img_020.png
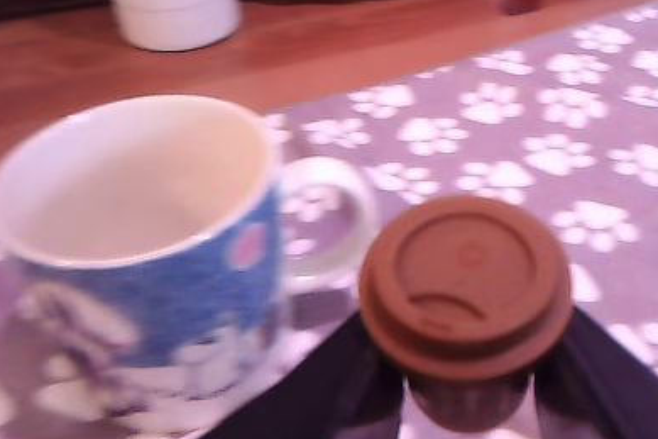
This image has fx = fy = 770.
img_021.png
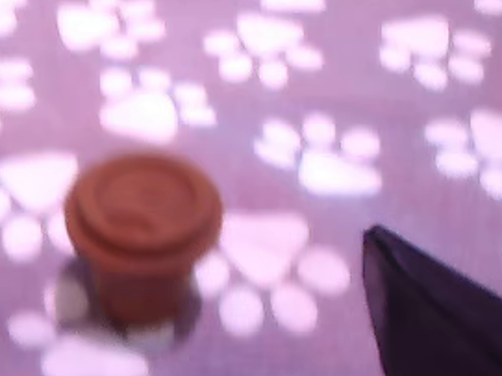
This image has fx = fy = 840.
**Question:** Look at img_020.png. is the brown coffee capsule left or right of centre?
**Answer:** right

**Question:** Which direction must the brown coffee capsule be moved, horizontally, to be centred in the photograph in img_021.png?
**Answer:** right

